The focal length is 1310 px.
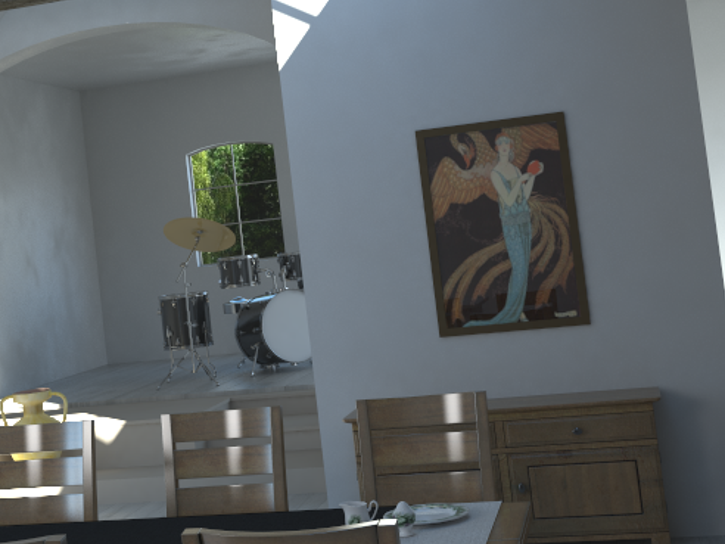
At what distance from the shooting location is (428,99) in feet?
21.8

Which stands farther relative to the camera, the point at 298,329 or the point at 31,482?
the point at 298,329

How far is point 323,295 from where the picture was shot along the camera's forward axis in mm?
6793

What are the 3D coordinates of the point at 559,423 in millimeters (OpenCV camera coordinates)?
(902, 696, 6272)

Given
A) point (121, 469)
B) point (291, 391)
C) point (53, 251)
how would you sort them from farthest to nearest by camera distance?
point (53, 251) > point (291, 391) > point (121, 469)

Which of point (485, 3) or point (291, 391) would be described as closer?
point (485, 3)

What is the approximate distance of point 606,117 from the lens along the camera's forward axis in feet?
21.3

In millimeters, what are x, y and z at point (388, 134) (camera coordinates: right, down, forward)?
(131, -700, 6689)

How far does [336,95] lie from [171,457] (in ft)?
8.23

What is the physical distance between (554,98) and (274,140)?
23.4ft

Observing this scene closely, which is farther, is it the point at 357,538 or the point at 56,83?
the point at 56,83

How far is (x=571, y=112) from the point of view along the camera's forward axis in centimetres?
652

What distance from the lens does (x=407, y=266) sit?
671 cm

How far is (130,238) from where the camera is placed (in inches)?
541

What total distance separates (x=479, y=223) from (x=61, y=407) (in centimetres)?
497

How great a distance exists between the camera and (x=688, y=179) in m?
6.44

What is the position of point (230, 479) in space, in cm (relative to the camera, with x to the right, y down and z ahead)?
(-86, 134, 853)

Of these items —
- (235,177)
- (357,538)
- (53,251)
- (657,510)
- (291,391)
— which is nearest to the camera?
(357,538)

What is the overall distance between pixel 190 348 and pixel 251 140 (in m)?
3.01

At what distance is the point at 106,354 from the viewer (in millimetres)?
13848

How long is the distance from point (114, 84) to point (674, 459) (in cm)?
862

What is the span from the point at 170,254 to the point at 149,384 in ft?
8.79

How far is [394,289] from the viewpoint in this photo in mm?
6725
